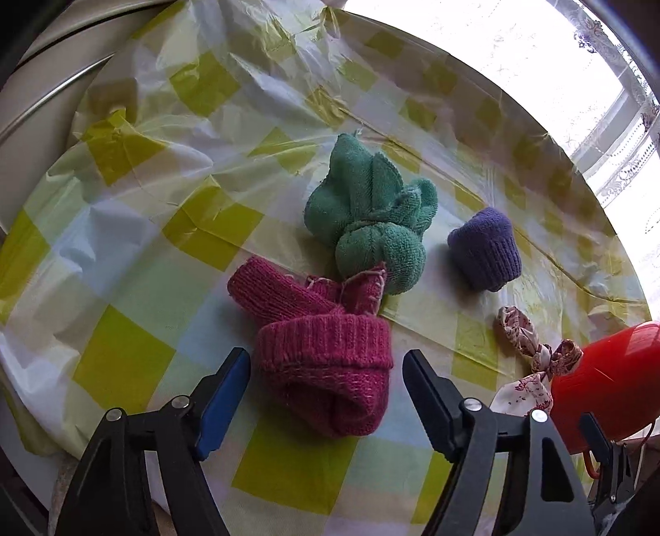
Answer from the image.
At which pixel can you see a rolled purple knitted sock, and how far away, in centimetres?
(485, 249), 17.5cm

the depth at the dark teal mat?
I can't tell, because I don't see any dark teal mat.

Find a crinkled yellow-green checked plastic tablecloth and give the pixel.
(123, 363)

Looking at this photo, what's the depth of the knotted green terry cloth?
14.5cm or so.

